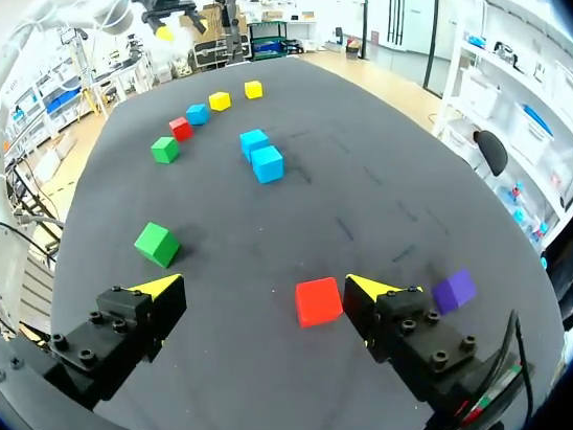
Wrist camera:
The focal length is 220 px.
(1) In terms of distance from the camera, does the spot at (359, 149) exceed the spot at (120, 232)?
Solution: Yes.
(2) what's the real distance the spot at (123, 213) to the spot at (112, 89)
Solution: 354.7 cm.
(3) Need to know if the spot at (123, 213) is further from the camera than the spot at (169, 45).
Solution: No.
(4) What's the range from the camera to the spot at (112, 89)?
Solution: 212.3 cm.
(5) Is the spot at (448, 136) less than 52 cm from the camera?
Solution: No.
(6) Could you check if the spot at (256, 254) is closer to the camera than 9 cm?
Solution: No.
